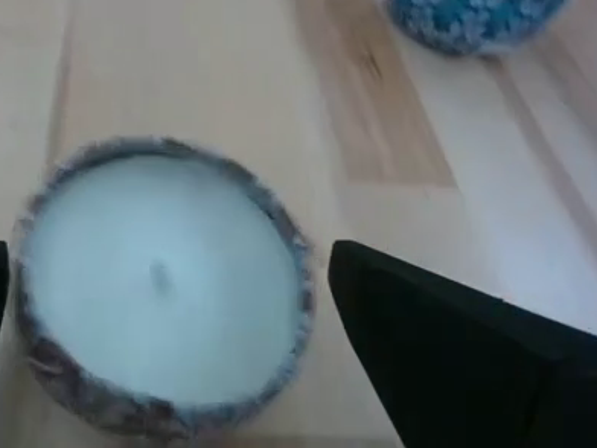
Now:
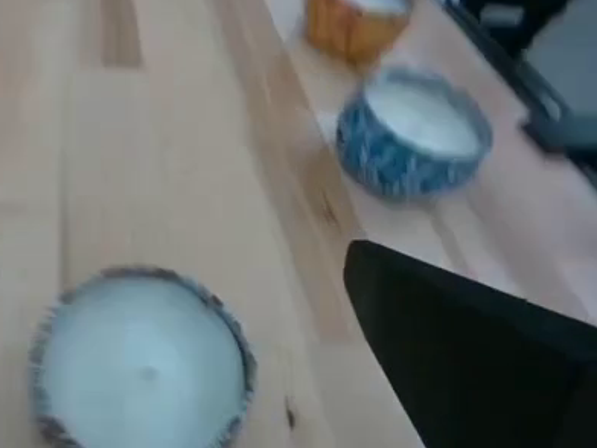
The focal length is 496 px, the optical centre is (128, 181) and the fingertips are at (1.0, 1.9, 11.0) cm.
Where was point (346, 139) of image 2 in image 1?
out of view
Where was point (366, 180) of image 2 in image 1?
[417, 28]
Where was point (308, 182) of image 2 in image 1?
[349, 34]
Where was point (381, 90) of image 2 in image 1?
out of view
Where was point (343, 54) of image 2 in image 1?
out of view
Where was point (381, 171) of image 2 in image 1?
[437, 10]
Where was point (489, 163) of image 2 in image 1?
[566, 15]
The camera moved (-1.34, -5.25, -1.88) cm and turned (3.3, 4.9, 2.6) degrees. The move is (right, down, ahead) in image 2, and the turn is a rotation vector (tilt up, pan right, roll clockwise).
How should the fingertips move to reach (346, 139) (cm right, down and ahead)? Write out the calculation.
In image 1: out of view, so can't triangulate
Estimated depth ≈ 22.2 cm
Right of the camera = (x − centre x) × depth / focal length = (346 − 128) × 22.2 / 496 = 9.8 cm
Down from the camera = (y − centre y) × depth / focal length = (139 − 181) × 22.2 / 496 = -1.9 cm
Offset = (right, down, depth) − fingertips = (9.8, -1.9, 22.2) − (1.0, 1.9, 11.0) = (8.8, -3.8, 11.2) cm
Between the fingers? no
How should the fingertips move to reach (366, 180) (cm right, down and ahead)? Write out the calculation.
In image 1: (417, 28)
Lens distortion: small
Corrected for the turn = (417, 28) rotated by (-3.3, -4.9, -2.6) degrees = (353, 53)
Shift in y = 53 − 180 = -127 px
Pixels from centre = 53 − 181 = -128 px
Depth = (focal length × move down − pixels from centre × move ahead) / shift = (496 × (-5.25) − (-128) × (-1.88)) / (-127) = (-2604 − 240.64) / (-127) = -2844.64 / (-127) = 22.4 cm
Right of the camera ≈ 10.9 cm
Down from the camera ≈ 0.0 cm
Offset = (right, down, depth) − fingertips = (10.9, 0.0, 22.4) − (1.0, 1.9, 11.0) = (9.9, -1.9, 11.4) cm
Between the fingers? no
